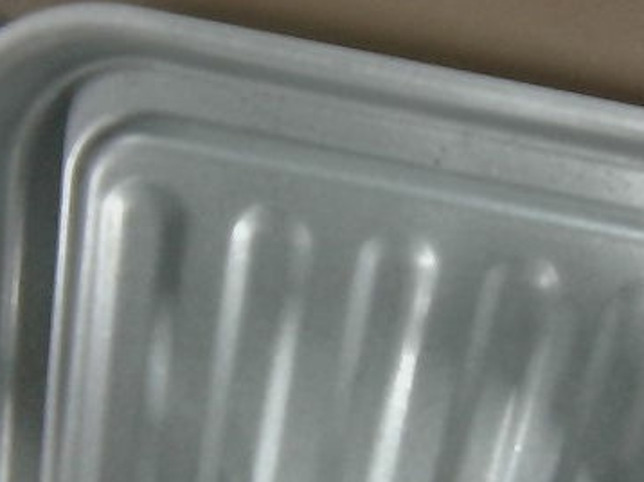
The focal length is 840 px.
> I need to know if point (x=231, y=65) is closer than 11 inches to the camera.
yes
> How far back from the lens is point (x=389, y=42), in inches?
Looks like 5.0 inches.
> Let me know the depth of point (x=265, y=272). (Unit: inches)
About 5.4 inches.
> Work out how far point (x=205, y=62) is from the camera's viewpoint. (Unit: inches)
I'd estimate 4.9 inches.
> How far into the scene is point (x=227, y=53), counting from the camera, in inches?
Close to 4.6 inches.
